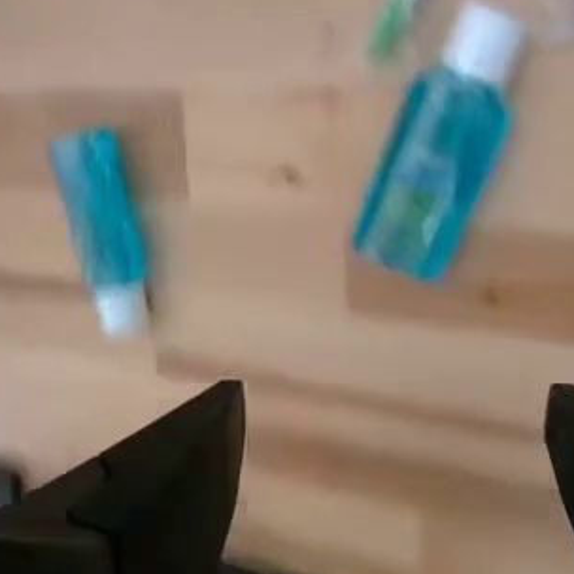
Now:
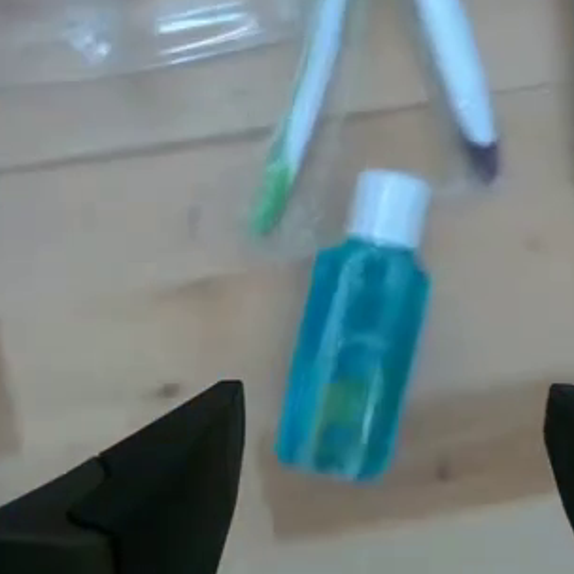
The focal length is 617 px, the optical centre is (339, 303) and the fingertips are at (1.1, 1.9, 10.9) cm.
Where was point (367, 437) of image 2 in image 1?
[425, 243]
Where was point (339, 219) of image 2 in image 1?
[438, 48]
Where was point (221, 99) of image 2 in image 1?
out of view
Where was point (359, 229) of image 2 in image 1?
[452, 60]
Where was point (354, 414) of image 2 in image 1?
[417, 222]
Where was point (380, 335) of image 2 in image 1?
[453, 160]
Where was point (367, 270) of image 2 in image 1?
[451, 100]
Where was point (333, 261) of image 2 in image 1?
[420, 87]
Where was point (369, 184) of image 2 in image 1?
[468, 18]
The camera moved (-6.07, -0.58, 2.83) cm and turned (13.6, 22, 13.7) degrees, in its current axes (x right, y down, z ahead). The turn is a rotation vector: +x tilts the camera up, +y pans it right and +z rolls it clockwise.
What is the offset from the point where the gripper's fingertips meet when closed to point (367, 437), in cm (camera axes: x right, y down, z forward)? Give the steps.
Same point in image 1: (425, 243)
Lens distortion: small
Without the rotation = (425, 243) rotated by (-13.6, -22, -13.7) degrees = (186, 401)
Shift in x = 186 - 367 = -181 px
Pixels from centre = 186 - 339 = -153 px
Depth = (focal length × move right - pixels from centre × move ahead) / shift = (617 × (-6.07) - (-153) × 2.83) / (-181) = (-3745.19 - (-432.99)) / (-181) = -3312.2 / (-181) = 18.3 cm
Right of the camera = (x - centre x) × depth / focal length = (367 - 339) × 18.3 / 617 = 0.8 cm
Down from the camera = (y - centre y) × depth / focal length = (437 - 303) × 18.3 / 617 = 4.0 cm
Offset = (right, down, depth) - fingertips = (0.8, 4.0, 18.3) - (1.1, 1.9, 10.9) = (-0.3, 2.1, 7.4) cm
Between the fingers? no
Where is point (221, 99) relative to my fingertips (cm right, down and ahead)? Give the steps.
Same point in image 1: out of view, so can't triangulate
Depth ≈ 18.3 cm
Right of the camera = (x - centre x) × depth / focal length = (221 - 339) × 18.3 / 617 = -3.5 cm
Down from the camera = (y - centre y) × depth / focal length = (99 - 303) × 18.3 / 617 = -6.1 cm
Offset = (right, down, depth) - fingertips = (-3.5, -6.1, 18.3) - (1.1, 1.9, 10.9) = (-4.6, -8.0, 7.4) cm
Between the fingers? no
